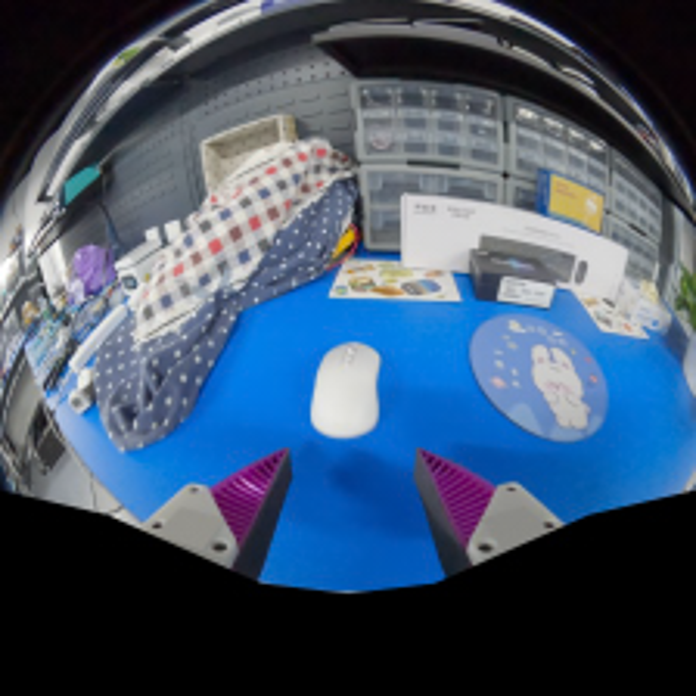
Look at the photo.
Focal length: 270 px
Prompt: At what distance from the camera does the spot at pixel column 215, row 219 appear? [millimetres]
Response: 340 mm

Prompt: How far from the camera would you say the spot at pixel column 365, row 209 is? [millimetres]
Response: 487 mm

Prompt: Along the viewing direction, how far away is the spot at pixel column 539, row 240? [millimetres]
Response: 374 mm

